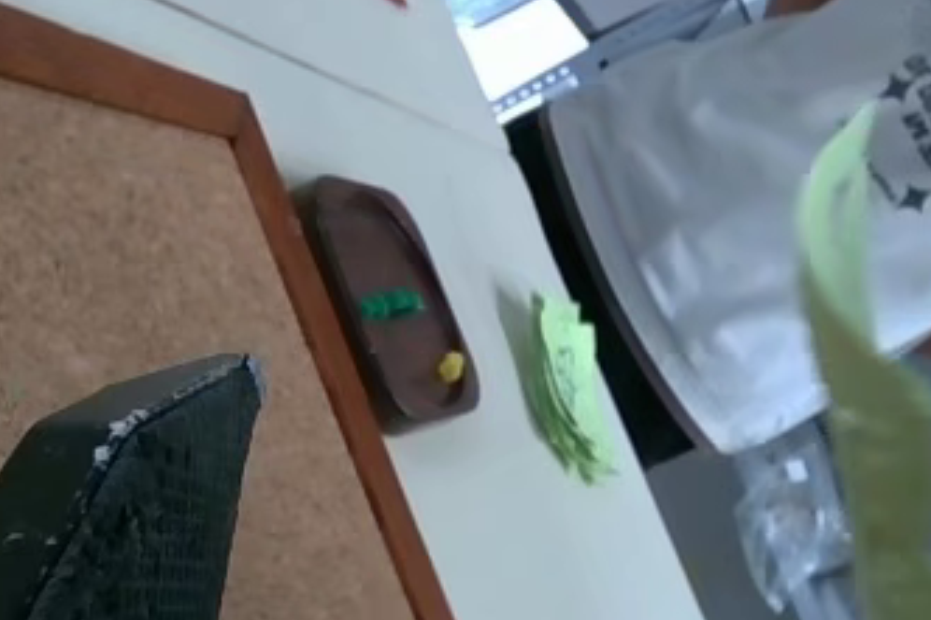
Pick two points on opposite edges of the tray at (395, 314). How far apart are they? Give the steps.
Physical size: about 8.8 cm
Endpoints: (341, 177), (438, 423)
Size in pixels = sqrt((438 - 341)^2 + (423 - 177)^2) = 264 px
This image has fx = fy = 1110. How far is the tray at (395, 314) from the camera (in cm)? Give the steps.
Depth = focal length * physical size / size in pixels = 1110 * 8.8 / 264 = 37.0 cm
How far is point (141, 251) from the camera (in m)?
0.246
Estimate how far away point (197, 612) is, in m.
0.088
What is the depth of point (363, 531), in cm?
29.2
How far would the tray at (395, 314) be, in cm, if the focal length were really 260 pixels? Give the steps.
Depth = focal length * physical size / size in pixels = 260 * 8.8 / 264 = 8.7 cm
